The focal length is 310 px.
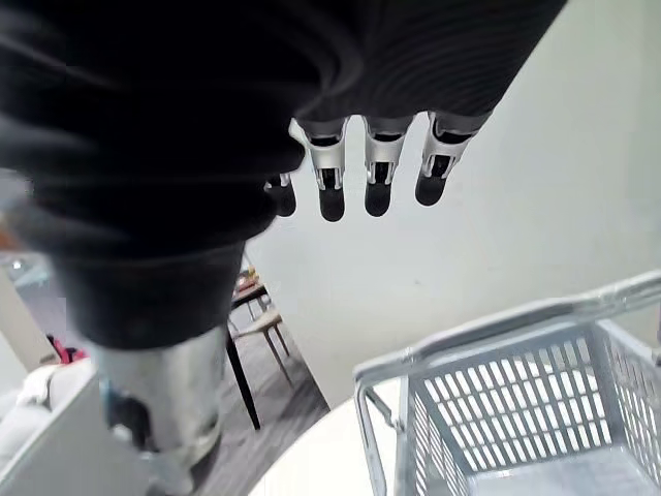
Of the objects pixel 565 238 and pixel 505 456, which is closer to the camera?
pixel 505 456

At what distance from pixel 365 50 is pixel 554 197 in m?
0.662

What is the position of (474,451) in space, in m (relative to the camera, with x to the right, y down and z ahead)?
(0.201, 0.254, 0.412)

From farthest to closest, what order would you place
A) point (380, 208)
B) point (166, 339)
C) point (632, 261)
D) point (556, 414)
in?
point (632, 261)
point (556, 414)
point (380, 208)
point (166, 339)

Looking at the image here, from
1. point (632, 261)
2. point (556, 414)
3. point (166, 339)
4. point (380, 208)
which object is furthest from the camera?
point (632, 261)

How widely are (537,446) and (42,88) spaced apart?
533mm

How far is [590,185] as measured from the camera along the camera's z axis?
1.812 feet

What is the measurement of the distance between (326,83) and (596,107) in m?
0.678

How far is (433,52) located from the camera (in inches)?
2.54

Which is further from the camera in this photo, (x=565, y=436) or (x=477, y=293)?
(x=477, y=293)

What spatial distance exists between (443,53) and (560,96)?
0.636m

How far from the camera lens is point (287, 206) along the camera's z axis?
180 mm

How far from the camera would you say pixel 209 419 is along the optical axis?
0.075 m

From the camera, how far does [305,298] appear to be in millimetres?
787

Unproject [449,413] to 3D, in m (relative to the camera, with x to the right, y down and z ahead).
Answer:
(0.166, 0.202, 0.407)

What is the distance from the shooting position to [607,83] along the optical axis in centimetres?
50.1

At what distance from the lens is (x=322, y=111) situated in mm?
85

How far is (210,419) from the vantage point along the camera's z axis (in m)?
0.076

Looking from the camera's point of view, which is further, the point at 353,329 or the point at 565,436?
the point at 353,329

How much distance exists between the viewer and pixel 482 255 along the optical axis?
2.089ft

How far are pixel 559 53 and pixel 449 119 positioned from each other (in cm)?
60.2

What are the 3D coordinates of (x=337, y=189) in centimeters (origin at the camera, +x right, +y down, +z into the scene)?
(0.8, -4.0, 17.8)

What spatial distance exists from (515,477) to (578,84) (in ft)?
1.976
